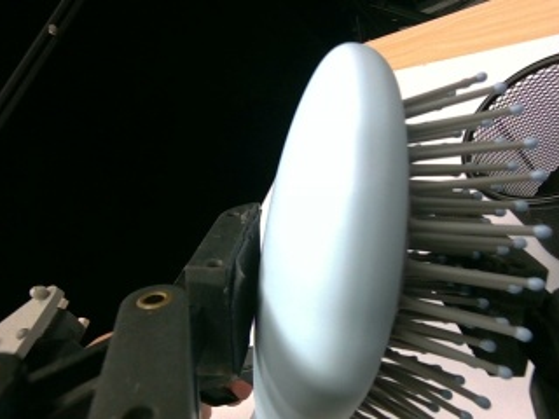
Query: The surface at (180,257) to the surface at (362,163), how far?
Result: 121.2 cm
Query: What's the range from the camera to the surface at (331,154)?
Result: 6.4 cm
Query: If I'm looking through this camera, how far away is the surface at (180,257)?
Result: 122.0 cm
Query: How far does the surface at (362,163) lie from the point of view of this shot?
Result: 6.1 cm
